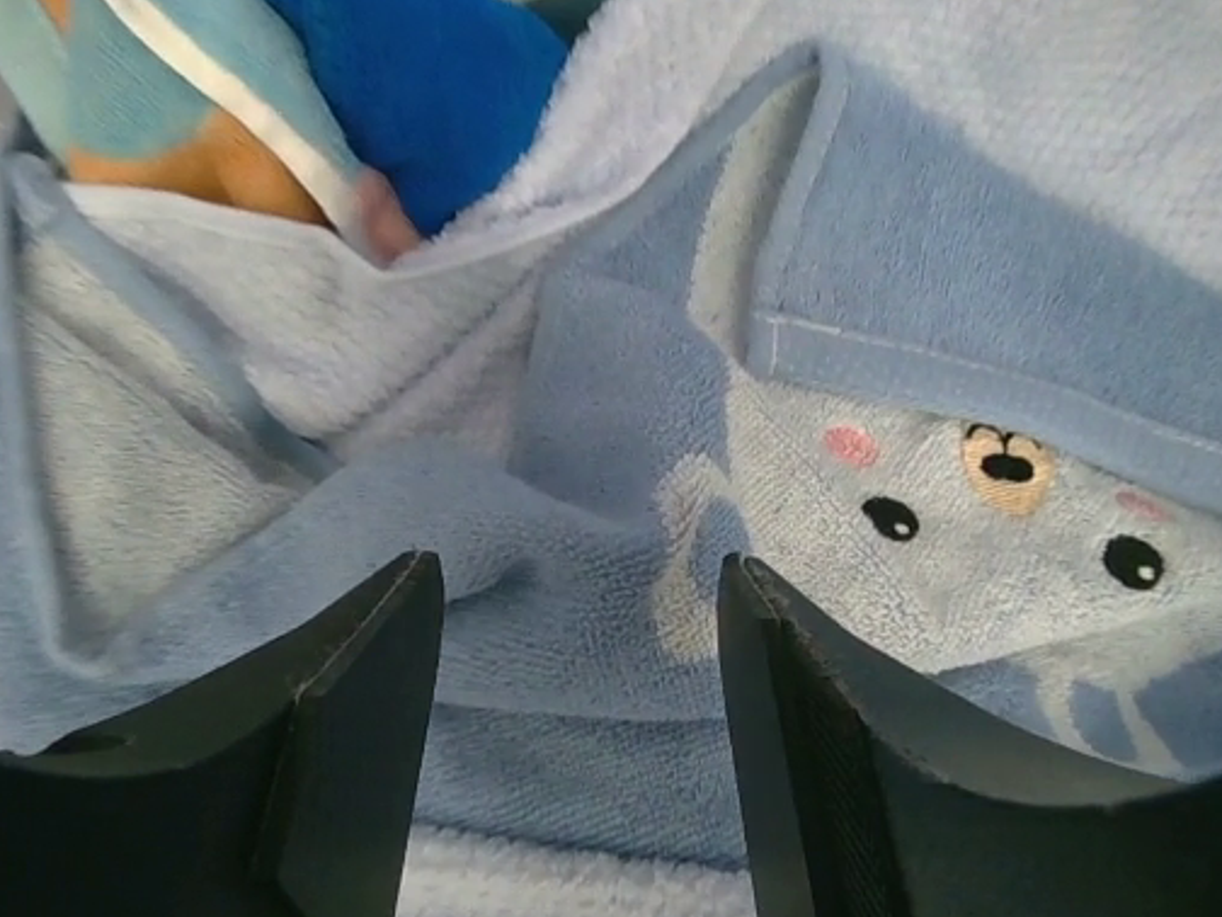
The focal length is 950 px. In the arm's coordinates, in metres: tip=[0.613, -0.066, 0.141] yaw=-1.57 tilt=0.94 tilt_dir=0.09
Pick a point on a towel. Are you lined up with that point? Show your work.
Towel: pixel (435, 73)
Going straight down, the gripper lands at: (595, 568)
Gap right in the picture ≈ -0.032 m
Gap up in the picture ≈ 0.094 m
Picture right, in the arm's axes = (cos(yaw), sin(yaw)) = (cos(-1.57), sin(-1.57)) = (0.001, -1.000)
Picture up, in the arm's axes = (-sin(yaw), cos(yaw)) = (1.000, 0.001)
Move = gap right · picture right + gap up · picture up = -0.032 · (0.001, -1.000) + 0.094 · (1.000, 0.001) = (0.094, 0.032) m
New position = tip + move = (0.613, -0.066) + (0.094, 0.032) = (0.707, -0.034) m
Length of the move = √(0.094² + 0.032²) = 0.099 m
Lined up (within 0.02 m)? 0.099 ≥ 0.02, so no
